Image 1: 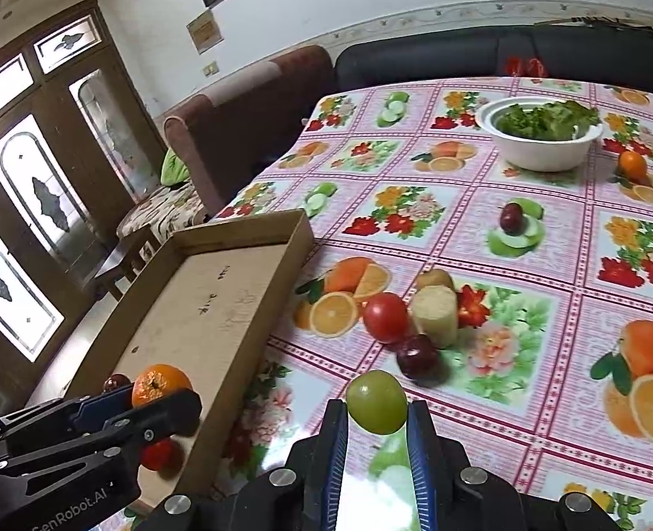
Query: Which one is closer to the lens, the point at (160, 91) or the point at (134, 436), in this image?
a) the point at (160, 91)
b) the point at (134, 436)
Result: b
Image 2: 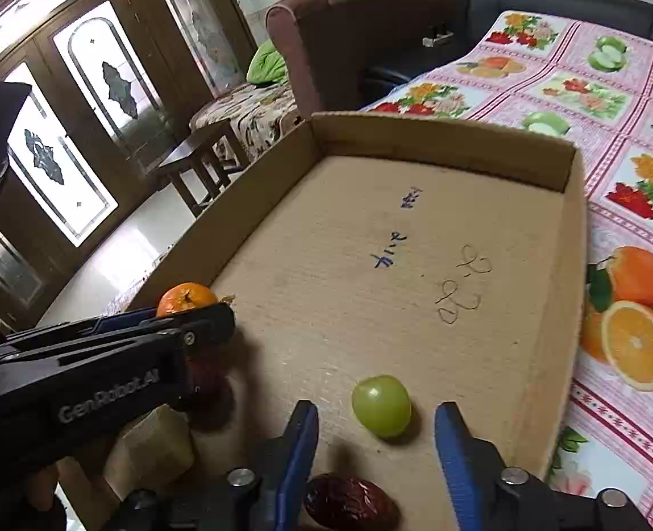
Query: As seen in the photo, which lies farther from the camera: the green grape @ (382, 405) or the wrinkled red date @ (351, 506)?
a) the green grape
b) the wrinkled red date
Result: a
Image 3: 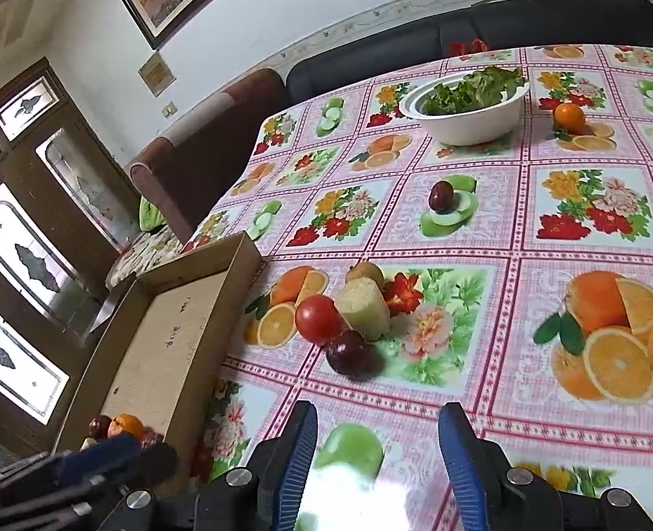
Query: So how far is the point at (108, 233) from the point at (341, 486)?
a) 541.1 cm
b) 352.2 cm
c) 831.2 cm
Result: b
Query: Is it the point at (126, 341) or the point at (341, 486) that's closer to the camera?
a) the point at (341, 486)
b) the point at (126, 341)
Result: a
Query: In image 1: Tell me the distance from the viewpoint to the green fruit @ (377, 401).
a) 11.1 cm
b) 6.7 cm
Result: a
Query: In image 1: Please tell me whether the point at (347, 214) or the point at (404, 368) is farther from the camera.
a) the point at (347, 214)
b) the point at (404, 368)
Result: a
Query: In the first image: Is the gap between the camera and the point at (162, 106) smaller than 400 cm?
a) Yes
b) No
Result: a
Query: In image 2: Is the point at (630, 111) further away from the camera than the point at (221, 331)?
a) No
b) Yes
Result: b
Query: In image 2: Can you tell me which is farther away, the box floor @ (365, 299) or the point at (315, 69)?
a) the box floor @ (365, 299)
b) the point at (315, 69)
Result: b
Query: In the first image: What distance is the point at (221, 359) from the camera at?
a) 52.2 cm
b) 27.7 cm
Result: b
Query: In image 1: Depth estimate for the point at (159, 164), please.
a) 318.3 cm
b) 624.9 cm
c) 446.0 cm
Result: a
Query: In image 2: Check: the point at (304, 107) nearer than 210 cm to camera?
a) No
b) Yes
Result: b
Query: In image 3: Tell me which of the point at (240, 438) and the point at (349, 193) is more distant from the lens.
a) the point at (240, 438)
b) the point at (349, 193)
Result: b
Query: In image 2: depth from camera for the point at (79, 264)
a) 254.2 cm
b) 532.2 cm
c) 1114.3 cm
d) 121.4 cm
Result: a
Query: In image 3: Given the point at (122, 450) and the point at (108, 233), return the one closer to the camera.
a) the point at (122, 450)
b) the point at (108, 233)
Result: a
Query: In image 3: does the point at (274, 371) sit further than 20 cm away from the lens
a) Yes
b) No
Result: a
